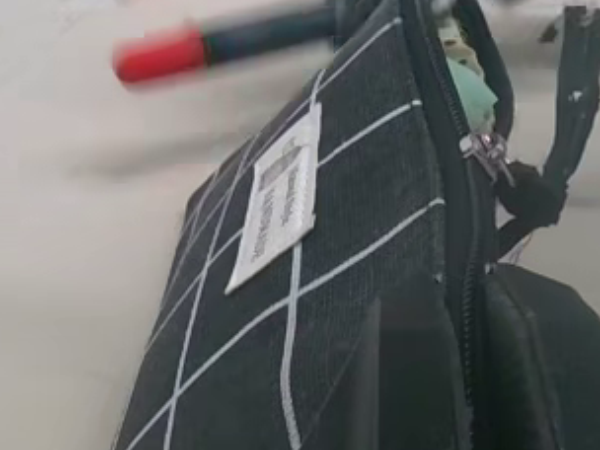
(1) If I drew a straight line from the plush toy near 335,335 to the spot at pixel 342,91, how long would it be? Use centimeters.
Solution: Not visible
(2) How far does the spot at pixel 423,385 lie from the point of view of this shot? Use centimeters.
Solution: 6.7 cm
(3) Distance of the spot at pixel 450,227 from the lens? Use centimeters.
Solution: 11.8 cm
(4) what is distance of the small white label to the camera
Use centimeters.
Solution: 17.6 cm
